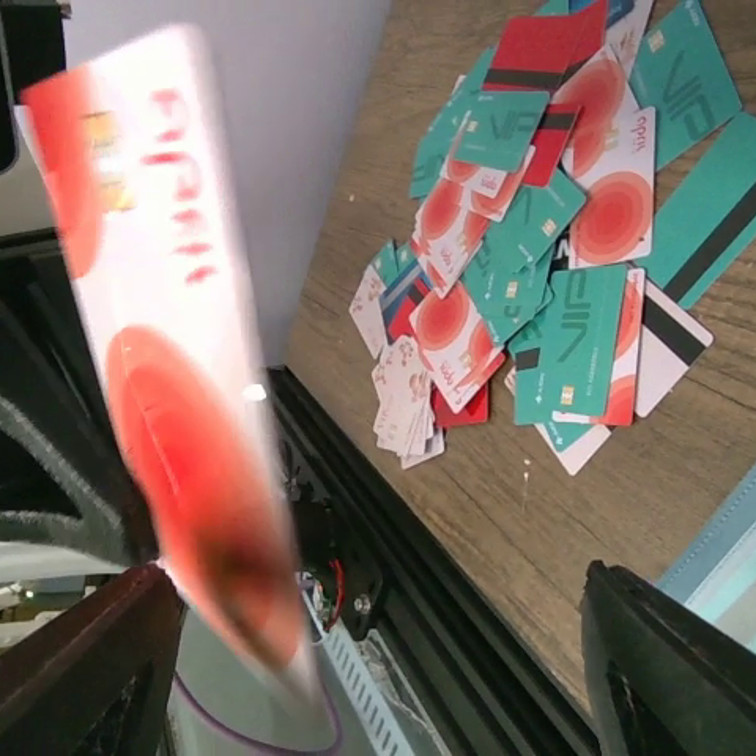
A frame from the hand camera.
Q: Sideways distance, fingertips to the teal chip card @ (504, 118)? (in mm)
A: Right: 89 millimeters
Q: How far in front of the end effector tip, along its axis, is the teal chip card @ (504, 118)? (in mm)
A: 402 millimeters
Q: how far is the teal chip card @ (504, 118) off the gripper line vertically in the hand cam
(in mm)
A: Up: 54 millimeters
